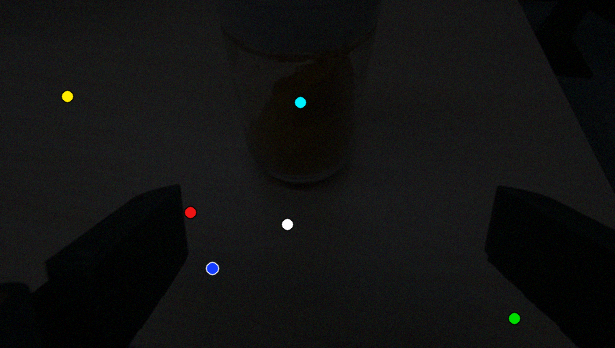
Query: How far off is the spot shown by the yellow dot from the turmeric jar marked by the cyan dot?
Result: I'd say 17.8 centimeters.
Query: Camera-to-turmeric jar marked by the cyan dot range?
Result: It's 11.2 centimeters away.
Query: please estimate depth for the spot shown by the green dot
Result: Depth: 11.9 centimeters.
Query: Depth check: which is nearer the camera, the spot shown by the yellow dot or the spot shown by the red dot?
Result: the spot shown by the red dot
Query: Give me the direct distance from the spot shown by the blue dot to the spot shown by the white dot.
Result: My estimate is 3.8 centimeters.
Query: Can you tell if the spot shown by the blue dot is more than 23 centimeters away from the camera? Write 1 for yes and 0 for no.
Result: 0
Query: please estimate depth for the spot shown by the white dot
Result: 14.5 centimeters from the camera.
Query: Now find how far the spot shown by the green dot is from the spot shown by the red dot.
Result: Looks like 14.2 centimeters.
